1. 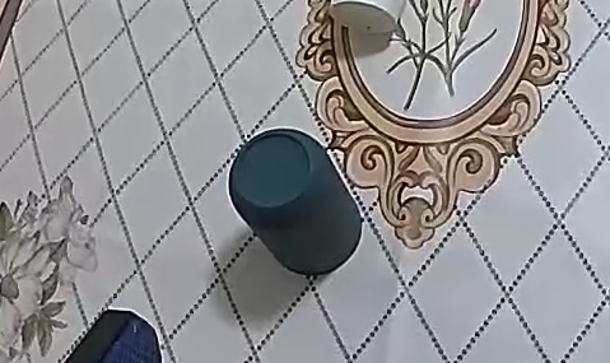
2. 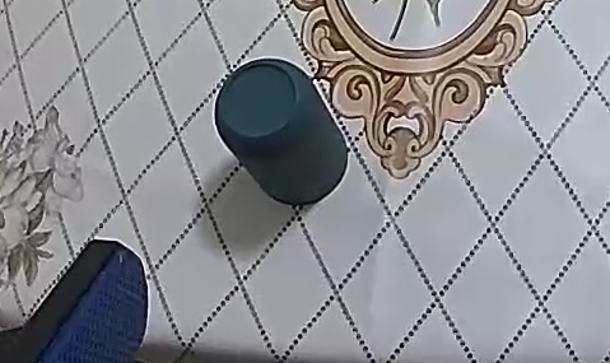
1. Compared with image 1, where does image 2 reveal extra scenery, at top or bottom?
bottom
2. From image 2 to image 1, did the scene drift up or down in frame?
down
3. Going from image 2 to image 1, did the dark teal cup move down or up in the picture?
down
